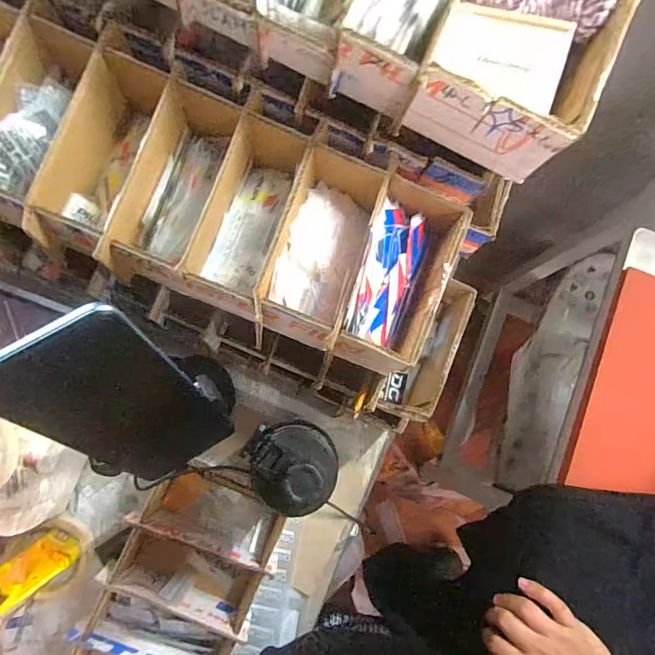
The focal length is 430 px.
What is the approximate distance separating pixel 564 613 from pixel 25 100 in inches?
27.66

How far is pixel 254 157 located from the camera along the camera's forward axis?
0.436 m

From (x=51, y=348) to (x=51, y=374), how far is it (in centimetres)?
1.4

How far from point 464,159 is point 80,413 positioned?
36.6 cm

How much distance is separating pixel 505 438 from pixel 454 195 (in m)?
0.836

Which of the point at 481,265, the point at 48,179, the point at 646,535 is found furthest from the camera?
the point at 481,265

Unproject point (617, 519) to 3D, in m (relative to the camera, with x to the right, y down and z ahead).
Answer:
(0.325, 0.216, 0.459)

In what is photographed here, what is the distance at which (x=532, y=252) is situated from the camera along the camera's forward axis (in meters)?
1.072

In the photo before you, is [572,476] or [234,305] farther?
[572,476]

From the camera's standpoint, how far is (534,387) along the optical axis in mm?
1079

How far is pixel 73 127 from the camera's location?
0.373 m

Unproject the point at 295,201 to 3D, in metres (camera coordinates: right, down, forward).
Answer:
(-0.027, -0.105, 0.379)

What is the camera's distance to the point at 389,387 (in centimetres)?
50.9

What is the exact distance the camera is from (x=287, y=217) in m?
0.375

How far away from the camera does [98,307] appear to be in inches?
7.78

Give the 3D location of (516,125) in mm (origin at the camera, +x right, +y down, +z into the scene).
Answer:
(143, -151, 342)

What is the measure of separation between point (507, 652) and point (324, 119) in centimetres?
55.0

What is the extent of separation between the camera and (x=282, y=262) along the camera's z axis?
0.405 m

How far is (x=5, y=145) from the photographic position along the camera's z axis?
1.264ft

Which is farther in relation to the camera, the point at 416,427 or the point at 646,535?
the point at 416,427

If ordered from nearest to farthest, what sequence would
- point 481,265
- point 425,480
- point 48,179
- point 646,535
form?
1. point 48,179
2. point 646,535
3. point 481,265
4. point 425,480

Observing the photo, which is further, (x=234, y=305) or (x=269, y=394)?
(x=269, y=394)

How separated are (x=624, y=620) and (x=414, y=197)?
0.522m
